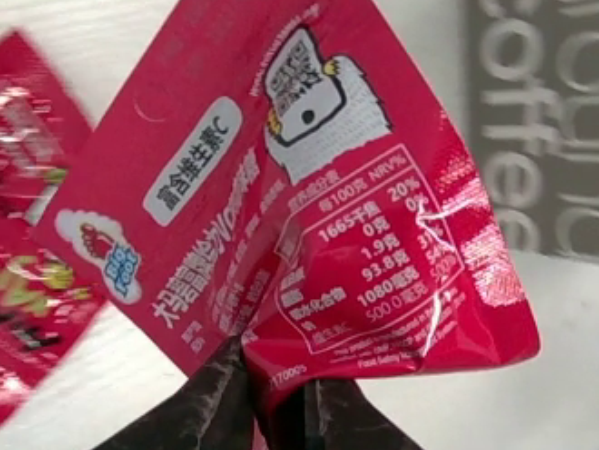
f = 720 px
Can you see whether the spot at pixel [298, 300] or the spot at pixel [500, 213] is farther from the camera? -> spot at pixel [500, 213]
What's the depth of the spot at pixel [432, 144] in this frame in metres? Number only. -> 0.115
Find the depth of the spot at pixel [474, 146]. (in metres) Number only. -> 0.349
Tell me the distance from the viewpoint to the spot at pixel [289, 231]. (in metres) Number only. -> 0.120
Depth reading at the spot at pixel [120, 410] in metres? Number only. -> 0.268
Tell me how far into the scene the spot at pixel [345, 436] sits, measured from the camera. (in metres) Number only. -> 0.090
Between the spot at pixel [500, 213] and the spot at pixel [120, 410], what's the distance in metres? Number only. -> 0.195
